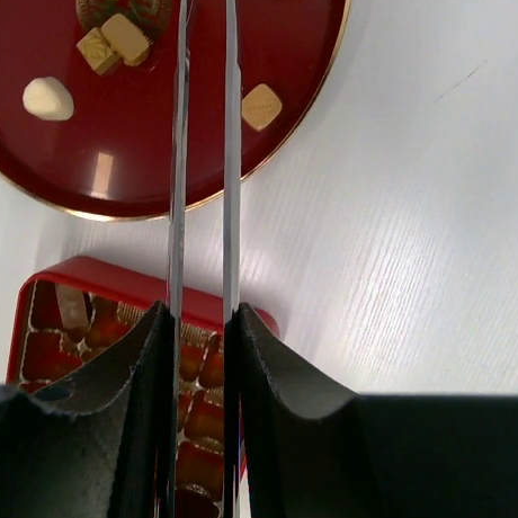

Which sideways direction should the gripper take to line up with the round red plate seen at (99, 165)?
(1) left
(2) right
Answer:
1
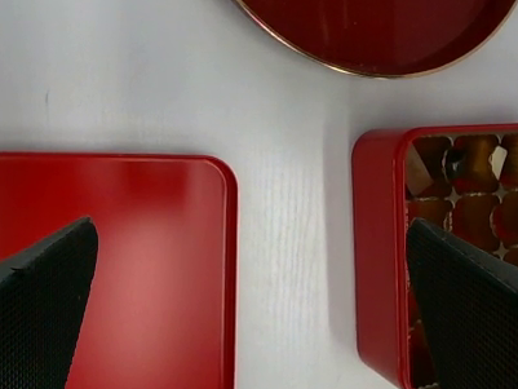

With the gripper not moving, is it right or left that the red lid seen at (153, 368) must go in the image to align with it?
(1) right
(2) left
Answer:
1
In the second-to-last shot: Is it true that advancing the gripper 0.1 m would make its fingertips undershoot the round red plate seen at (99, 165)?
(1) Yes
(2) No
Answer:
1
